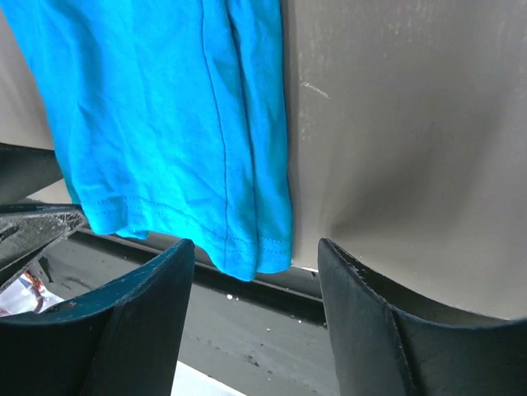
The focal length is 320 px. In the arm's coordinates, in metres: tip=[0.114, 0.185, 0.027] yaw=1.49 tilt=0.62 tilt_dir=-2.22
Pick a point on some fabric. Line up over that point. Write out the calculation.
Fabric: at (161, 91)
Going straight down, the gripper lands at: (266, 233)
Offset right in the image: about -0.055 m
Offset up in the image: about 0.060 m
Image right, in the arm's axes = (cos(yaw), sin(yaw)) = (cos(1.49), sin(1.49)) = (0.081, 0.997)
Image up, in the arm's axes = (-sin(yaw), cos(yaw)) = (-0.997, 0.081)
Move = offset right * image right + offset up * image up = -0.055 * (0.081, 0.997) + 0.060 * (-0.997, 0.081) = (-0.064, -0.050) m
Goal = tip + move = (0.114, 0.185) + (-0.064, -0.050) = (0.050, 0.135) m
Length of the move = sqrt((-0.064)^2 + (-0.050)^2) = 0.081 m
Lined up before moving (within 0.02 m)? 0.081 >= 0.02, so no
